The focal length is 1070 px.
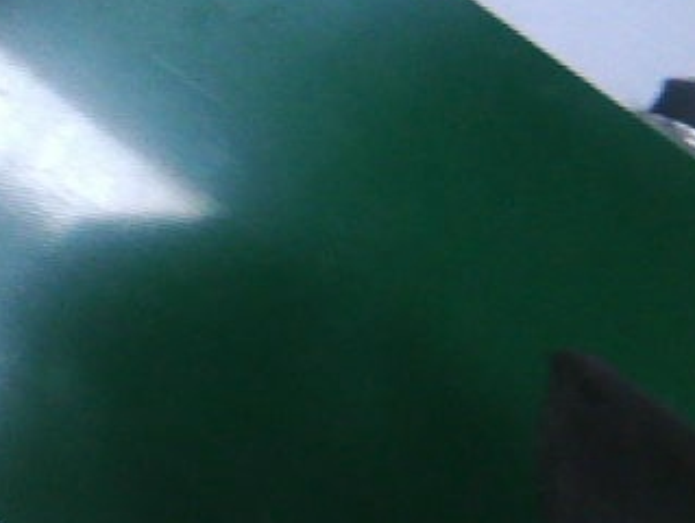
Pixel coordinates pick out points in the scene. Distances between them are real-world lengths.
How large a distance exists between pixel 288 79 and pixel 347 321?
0.053 m

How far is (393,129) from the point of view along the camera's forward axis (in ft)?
0.758

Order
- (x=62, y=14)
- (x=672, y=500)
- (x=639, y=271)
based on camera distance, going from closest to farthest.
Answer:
(x=672, y=500) → (x=62, y=14) → (x=639, y=271)

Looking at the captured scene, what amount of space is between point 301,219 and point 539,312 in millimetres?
54

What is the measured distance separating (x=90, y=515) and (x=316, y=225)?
7.5cm

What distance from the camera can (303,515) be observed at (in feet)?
0.751

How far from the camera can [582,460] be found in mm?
109

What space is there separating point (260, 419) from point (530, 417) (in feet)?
0.187

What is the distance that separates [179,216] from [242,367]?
0.034 m

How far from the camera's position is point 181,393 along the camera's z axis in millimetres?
224

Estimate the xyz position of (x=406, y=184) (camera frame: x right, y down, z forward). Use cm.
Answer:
(1.3, -1.7, 23.2)

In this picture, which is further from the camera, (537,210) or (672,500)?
(537,210)

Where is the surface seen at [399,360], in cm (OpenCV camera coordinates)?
(1.1, 2.1, 23.2)

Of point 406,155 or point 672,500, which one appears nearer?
point 672,500

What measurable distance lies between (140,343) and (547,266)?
0.289 feet

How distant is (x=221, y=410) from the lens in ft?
0.740

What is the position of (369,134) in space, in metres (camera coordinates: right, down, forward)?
(0.005, -0.027, 0.230)

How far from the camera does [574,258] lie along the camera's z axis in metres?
0.238

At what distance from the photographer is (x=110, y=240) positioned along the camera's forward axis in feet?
0.727

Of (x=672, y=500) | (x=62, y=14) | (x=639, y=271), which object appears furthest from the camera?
(x=639, y=271)

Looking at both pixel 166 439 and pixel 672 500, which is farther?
pixel 166 439

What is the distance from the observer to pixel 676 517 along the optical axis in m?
0.091

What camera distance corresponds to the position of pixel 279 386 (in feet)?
0.747
